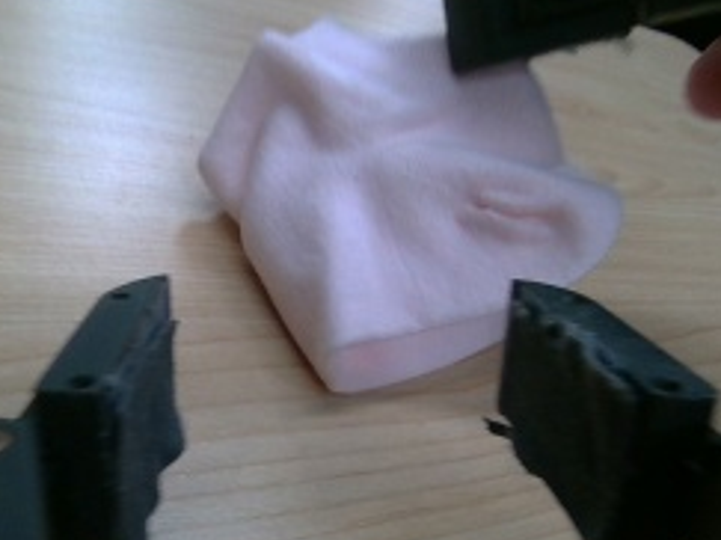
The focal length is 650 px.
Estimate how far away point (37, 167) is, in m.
0.167
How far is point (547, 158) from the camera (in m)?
0.163
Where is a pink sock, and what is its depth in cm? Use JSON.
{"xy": [396, 185], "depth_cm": 16.2}
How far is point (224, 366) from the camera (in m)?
0.146
